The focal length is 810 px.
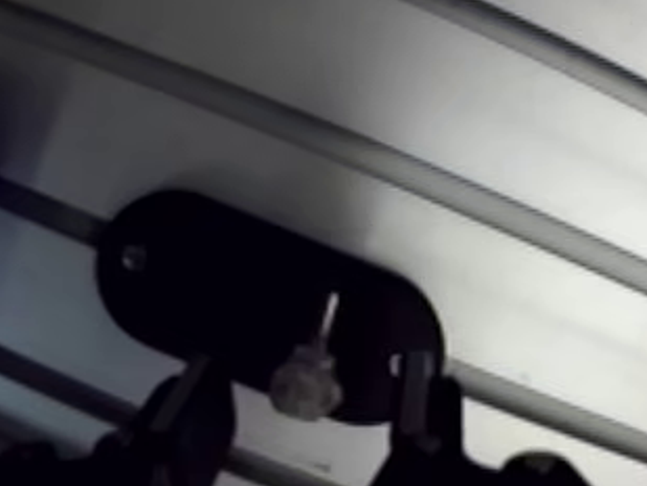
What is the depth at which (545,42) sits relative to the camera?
0.23m

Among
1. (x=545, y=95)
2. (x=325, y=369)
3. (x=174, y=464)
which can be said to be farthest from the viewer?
(x=545, y=95)

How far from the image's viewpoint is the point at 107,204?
233 mm

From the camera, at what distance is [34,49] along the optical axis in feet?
0.75

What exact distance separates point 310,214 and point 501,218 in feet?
0.18

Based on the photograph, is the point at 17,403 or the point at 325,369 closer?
the point at 325,369

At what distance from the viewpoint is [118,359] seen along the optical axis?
0.24 metres

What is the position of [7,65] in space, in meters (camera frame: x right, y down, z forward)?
(-0.098, -0.055, 0.229)

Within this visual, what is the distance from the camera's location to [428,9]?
227 mm

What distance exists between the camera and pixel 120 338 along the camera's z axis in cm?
23.7

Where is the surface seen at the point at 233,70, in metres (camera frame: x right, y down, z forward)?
(-0.026, -0.049, 0.226)

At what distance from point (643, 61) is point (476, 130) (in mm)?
55

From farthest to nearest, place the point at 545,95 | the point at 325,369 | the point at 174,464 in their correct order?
the point at 545,95
the point at 325,369
the point at 174,464

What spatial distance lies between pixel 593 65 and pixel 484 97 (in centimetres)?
3.6

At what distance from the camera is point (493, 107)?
22.4 cm

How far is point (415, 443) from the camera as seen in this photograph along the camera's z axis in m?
0.13

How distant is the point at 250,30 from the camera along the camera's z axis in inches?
8.85

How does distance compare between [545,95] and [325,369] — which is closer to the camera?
[325,369]

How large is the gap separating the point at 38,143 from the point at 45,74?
0.068 ft

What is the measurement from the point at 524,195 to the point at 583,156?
0.069 ft

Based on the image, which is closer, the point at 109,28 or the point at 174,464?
the point at 174,464

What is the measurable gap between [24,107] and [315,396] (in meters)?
0.13

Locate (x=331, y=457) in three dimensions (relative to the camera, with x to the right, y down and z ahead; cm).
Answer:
(0.2, 6.5, 23.7)
